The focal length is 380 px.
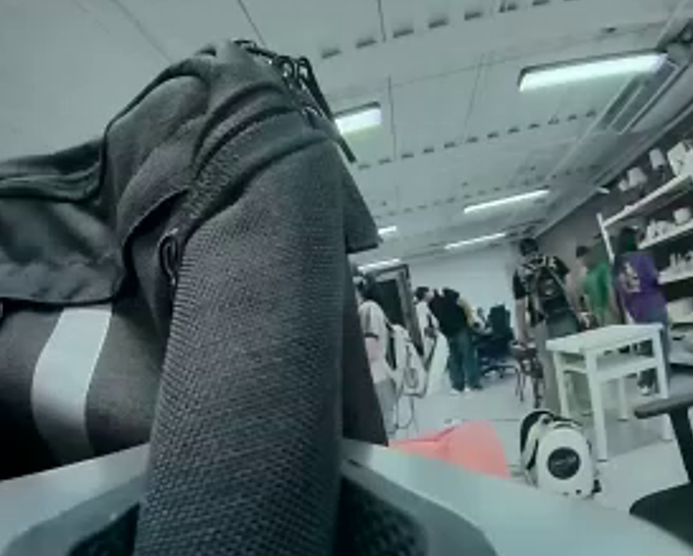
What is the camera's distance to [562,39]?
101.00 inches

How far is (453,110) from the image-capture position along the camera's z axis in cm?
342.1

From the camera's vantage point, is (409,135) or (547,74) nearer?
(547,74)

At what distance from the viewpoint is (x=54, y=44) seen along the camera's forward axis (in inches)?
61.17

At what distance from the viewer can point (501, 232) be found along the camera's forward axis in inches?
266.50

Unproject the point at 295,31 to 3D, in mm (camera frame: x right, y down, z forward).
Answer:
(-257, -1502, 2063)

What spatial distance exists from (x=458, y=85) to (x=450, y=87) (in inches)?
2.61

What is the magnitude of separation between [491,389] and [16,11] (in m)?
6.19

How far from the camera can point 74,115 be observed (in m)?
2.20

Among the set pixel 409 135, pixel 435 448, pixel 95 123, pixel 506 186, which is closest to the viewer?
pixel 435 448

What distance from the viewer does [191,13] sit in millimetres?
1711

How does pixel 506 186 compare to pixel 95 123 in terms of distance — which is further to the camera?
pixel 506 186

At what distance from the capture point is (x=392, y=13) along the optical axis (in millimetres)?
2097

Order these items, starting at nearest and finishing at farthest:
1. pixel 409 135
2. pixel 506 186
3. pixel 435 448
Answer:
pixel 435 448
pixel 409 135
pixel 506 186

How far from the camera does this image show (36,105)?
196.1 cm

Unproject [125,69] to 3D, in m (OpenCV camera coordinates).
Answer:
(-1.355, -1.334, 1.952)

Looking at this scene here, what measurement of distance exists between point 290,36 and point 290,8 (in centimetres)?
22.6

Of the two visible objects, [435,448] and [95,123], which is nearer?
[435,448]

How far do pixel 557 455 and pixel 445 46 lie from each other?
2.58 meters

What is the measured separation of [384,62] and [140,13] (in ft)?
5.15

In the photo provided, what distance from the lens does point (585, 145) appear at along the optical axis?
4697mm

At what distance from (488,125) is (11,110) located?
430.0cm

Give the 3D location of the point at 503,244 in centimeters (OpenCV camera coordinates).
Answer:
(277.7, -55.1, 672.8)
